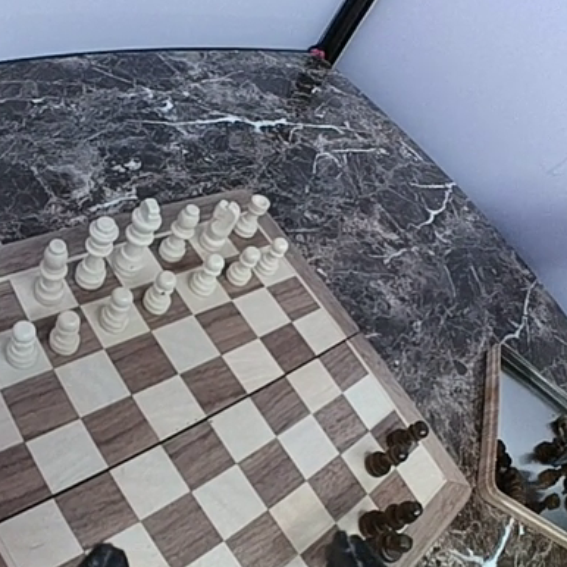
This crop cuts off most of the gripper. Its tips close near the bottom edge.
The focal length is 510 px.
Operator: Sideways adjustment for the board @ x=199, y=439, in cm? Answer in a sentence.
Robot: I need to move sideways to line up with the board @ x=199, y=439, and the move is 1.3 cm to the left.
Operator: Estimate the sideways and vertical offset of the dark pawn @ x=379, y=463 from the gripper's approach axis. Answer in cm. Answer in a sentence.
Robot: The gripper should go 9.2 cm to the right and 11.5 cm down.
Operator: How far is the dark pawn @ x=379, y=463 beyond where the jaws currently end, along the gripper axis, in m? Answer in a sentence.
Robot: In the pointing direction, the distance still to close between the jaws and the dark pawn @ x=379, y=463 is 0.151 m.
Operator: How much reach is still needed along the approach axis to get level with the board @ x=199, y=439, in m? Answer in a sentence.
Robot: Moving straight along its axis, the tool tip reaches the level of the board @ x=199, y=439 after 0.140 m.
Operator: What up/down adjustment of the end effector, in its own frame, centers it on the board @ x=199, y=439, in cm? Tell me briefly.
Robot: You'd move 8.4 cm down.
